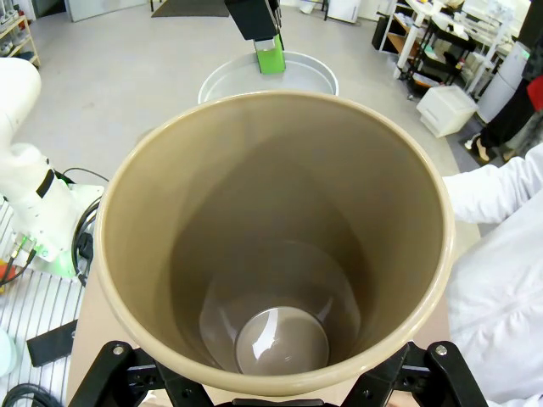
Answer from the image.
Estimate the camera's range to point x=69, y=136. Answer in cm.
169.8 centimetres.
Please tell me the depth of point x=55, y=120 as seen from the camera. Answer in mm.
1767 millimetres.
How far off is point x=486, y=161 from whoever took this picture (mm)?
2025 millimetres.
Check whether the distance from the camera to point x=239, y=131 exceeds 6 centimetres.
Yes.
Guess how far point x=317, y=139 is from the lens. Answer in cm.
12.1 centimetres.
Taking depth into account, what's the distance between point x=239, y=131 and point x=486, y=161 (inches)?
101.3 inches.
